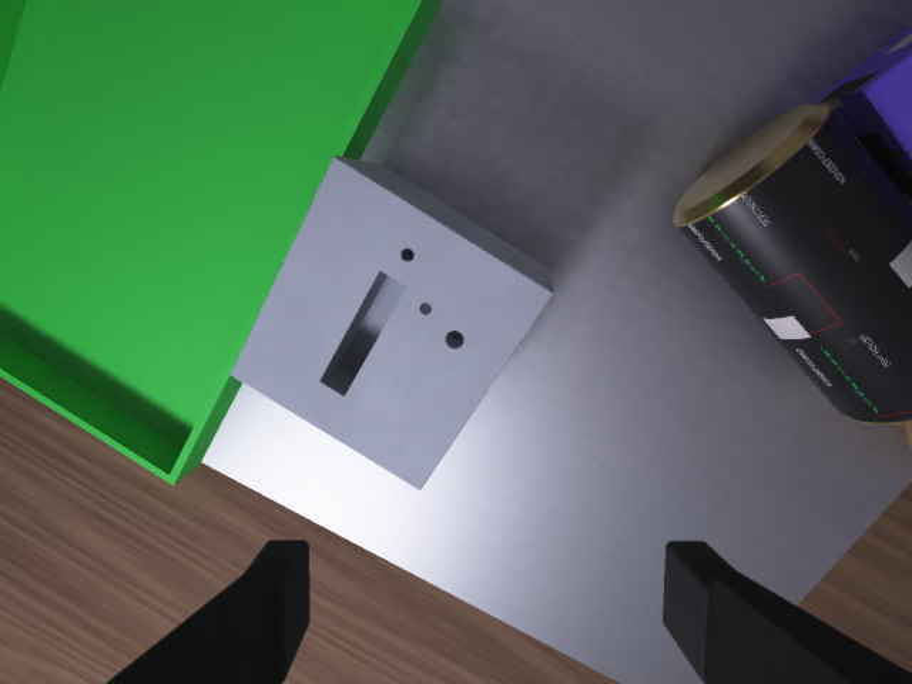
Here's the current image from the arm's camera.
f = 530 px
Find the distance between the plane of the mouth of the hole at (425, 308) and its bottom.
0.003 m
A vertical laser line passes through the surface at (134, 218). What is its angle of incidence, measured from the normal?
0°
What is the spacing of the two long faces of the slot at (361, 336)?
0.013 m
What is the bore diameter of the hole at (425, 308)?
0.005 m
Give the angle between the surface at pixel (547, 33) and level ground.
0°
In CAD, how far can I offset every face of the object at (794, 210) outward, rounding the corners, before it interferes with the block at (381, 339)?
0.056 m
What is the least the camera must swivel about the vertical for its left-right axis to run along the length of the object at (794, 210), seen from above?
46°
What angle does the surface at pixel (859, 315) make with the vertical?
71°
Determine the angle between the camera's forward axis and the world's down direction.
18°
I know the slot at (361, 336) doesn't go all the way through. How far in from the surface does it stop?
0.023 m
